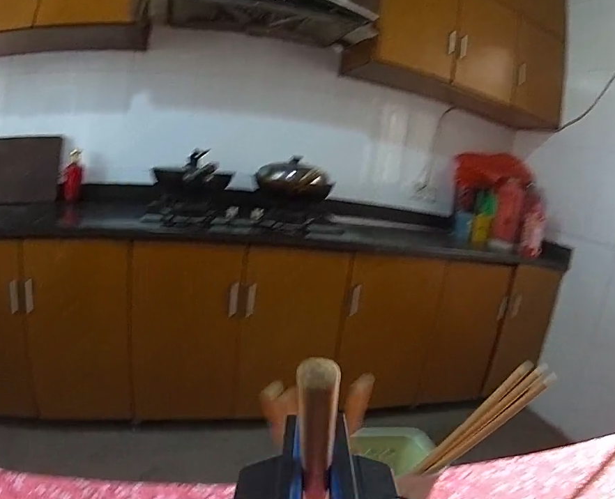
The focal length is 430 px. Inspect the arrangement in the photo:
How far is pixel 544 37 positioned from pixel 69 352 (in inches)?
102.78

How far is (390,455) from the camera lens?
1.135 ft

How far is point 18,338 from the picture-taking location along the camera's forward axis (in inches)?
47.42

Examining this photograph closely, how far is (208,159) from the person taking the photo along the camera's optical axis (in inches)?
73.15

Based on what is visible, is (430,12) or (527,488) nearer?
(527,488)

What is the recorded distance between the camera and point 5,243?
114.1cm

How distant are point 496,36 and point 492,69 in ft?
0.607

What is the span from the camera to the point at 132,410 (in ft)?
4.568

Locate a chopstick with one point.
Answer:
(317,427)

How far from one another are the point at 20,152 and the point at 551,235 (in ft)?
8.460

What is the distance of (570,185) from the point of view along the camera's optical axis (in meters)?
1.907

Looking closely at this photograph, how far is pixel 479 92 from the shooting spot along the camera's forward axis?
5.863 ft

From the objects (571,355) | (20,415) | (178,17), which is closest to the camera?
(20,415)

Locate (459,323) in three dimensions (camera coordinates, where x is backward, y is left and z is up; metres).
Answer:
(-1.740, -0.655, -0.301)

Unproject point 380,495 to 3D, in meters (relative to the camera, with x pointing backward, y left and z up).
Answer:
(-0.077, -0.015, -0.050)

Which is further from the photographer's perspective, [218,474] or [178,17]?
[178,17]

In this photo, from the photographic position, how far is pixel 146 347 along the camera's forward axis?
1.365 meters

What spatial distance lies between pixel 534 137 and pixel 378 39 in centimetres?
115.5
